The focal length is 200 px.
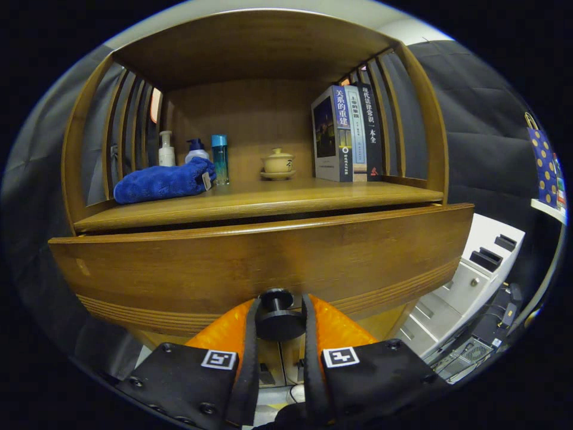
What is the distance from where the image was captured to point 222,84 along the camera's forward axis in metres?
0.452

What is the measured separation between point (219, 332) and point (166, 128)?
2.037 feet

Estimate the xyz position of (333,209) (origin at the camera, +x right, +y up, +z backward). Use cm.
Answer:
(5.1, 0.7, -21.1)

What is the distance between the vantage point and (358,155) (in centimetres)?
37.4

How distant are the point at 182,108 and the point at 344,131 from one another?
475 millimetres

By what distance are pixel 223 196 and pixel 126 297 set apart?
0.625 ft

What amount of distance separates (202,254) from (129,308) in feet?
0.386

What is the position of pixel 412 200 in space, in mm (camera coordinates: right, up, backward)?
(174, 24, -229)

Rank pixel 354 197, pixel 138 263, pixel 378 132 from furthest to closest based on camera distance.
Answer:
pixel 378 132 → pixel 354 197 → pixel 138 263

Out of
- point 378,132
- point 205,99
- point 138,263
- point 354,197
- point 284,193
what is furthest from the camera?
point 205,99

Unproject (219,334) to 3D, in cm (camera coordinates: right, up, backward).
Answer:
(-3.6, -7.5, -8.3)

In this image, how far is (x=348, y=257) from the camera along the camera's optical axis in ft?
0.499

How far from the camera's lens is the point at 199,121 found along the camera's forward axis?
474 mm

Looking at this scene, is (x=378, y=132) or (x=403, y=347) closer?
(x=403, y=347)

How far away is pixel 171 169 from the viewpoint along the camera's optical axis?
295 millimetres

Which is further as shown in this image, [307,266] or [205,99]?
[205,99]

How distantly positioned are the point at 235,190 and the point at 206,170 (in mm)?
116

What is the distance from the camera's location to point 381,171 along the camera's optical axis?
1.284ft

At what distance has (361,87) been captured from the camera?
1.088ft

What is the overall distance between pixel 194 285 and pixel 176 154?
1.677 ft

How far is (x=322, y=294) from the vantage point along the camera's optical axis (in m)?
0.154

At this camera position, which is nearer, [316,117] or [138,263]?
[138,263]

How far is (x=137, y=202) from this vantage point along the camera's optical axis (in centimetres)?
27.6
